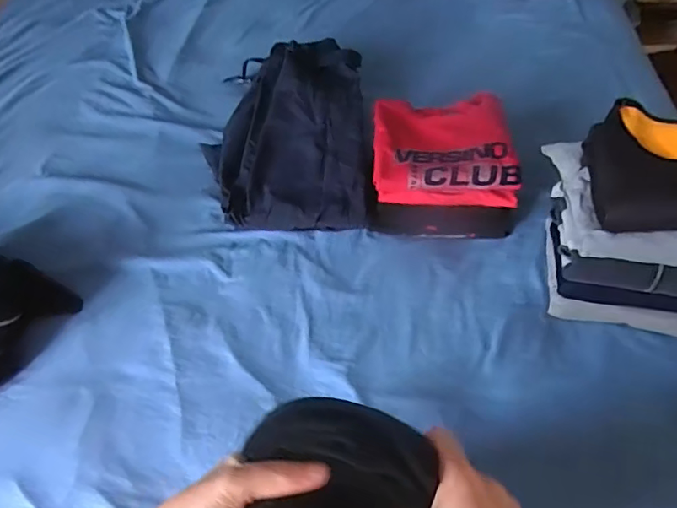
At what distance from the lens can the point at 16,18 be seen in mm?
1491

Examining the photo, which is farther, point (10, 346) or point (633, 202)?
point (10, 346)

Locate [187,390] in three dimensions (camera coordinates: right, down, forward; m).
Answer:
(-0.242, 0.218, 0.788)

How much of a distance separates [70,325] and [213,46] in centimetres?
93.7

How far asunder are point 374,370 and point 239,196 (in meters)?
0.442

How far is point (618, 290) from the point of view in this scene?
32.29 inches

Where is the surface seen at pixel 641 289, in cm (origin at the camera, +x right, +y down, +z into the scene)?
(46.9, 5.5, 80.3)

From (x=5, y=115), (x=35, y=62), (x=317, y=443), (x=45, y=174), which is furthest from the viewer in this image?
(x=35, y=62)

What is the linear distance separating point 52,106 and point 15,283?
611 millimetres

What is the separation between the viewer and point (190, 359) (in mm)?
820

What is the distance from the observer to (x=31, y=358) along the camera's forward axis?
2.617 ft

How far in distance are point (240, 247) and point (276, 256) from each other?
75 millimetres

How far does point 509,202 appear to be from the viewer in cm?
94.0

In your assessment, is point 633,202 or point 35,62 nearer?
point 633,202

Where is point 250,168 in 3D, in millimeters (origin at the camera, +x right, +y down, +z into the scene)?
(-185, -180, 1044)

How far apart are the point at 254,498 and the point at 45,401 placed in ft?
2.135

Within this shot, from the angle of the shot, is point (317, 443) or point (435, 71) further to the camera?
point (435, 71)

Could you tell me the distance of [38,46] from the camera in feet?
4.603

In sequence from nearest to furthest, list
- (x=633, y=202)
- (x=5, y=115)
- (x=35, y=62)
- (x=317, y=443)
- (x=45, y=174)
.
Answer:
(x=317, y=443)
(x=633, y=202)
(x=45, y=174)
(x=5, y=115)
(x=35, y=62)

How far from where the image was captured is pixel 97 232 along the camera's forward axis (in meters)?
0.989

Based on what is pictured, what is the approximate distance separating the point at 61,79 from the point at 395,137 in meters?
0.932

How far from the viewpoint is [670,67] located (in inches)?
86.89

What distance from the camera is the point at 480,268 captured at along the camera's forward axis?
94.7cm
